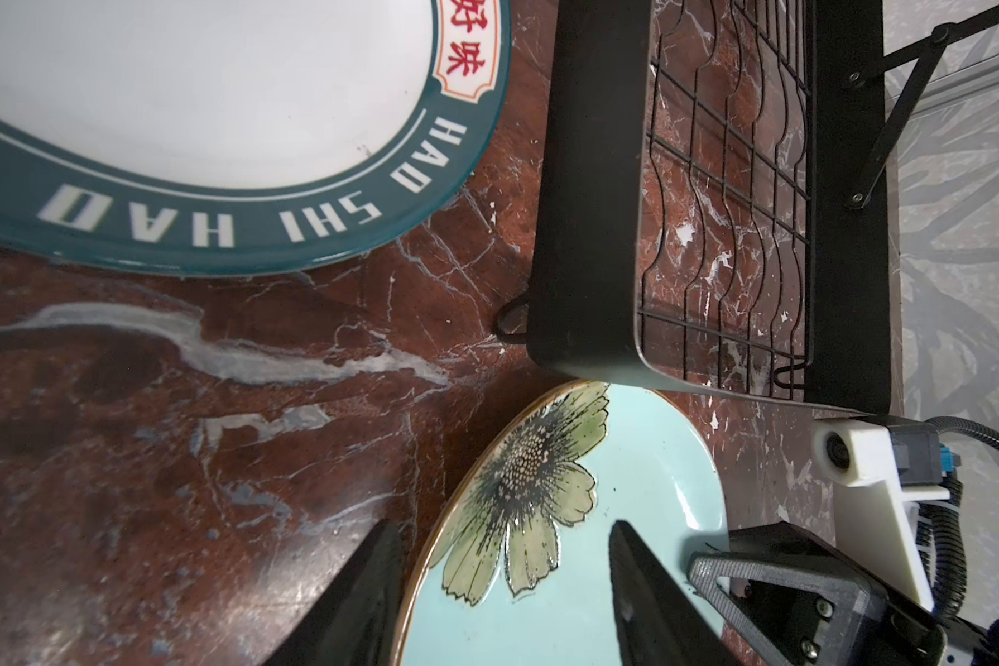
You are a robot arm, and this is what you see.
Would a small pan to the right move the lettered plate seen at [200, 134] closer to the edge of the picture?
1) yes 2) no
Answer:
1)
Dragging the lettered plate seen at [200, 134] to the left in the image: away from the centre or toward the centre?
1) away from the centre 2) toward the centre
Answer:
1)
